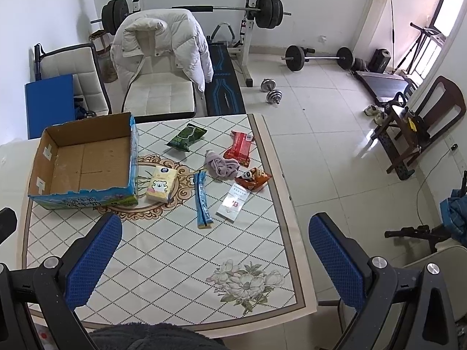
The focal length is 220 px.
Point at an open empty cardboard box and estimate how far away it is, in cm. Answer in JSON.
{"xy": [85, 160], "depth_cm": 65.0}
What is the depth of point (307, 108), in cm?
189.5
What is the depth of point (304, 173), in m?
1.497
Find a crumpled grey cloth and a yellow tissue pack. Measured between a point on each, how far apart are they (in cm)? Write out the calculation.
Crumpled grey cloth: pixel (221, 164), depth ≈ 64.2 cm
Yellow tissue pack: pixel (161, 184), depth ≈ 58.7 cm
Difference across the image ≈ 17.0 cm
Depth difference = 64.2 - 58.7 = 5.5 cm
Total distance = sqrt(difference across the image^2 + depth difference^2) = sqrt(17.0^2 + 5.5^2) = 17.9 cm
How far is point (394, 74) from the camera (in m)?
2.457
